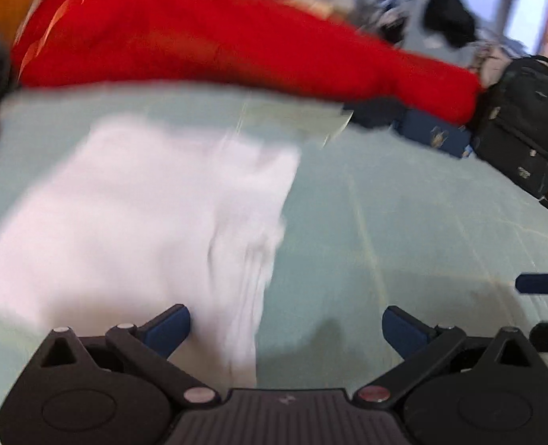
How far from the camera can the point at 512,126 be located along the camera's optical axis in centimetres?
64.8

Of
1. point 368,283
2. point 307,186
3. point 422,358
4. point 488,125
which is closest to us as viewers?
point 422,358

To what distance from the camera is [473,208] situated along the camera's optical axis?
0.402 metres

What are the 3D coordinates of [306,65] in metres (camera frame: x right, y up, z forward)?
(0.072, 0.370, 0.627)

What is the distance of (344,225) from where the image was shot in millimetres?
281

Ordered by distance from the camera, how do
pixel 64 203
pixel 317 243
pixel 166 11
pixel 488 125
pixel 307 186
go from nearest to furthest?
pixel 64 203, pixel 317 243, pixel 307 186, pixel 166 11, pixel 488 125

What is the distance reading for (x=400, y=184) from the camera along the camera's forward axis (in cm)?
39.8

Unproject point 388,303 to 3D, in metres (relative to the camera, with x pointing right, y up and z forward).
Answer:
(0.088, -0.062, 0.213)

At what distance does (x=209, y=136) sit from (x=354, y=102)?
17.60 inches

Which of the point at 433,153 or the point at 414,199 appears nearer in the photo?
the point at 414,199

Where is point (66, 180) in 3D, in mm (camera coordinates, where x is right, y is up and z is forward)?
(-171, 37, 201)

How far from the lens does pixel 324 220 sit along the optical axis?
11.02 inches

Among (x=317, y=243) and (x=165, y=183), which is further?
(x=317, y=243)

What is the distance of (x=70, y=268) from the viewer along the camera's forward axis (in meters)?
0.152

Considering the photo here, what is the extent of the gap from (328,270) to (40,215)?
22.5 centimetres

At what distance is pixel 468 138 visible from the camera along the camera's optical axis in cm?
61.2

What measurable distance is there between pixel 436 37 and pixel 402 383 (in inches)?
86.74

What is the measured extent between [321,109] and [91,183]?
1.728 ft

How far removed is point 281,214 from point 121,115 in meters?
0.311

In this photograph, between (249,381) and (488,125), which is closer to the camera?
(249,381)

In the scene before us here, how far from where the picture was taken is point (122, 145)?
25.7 centimetres

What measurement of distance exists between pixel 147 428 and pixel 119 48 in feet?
2.214

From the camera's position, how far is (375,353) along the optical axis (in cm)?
17.5
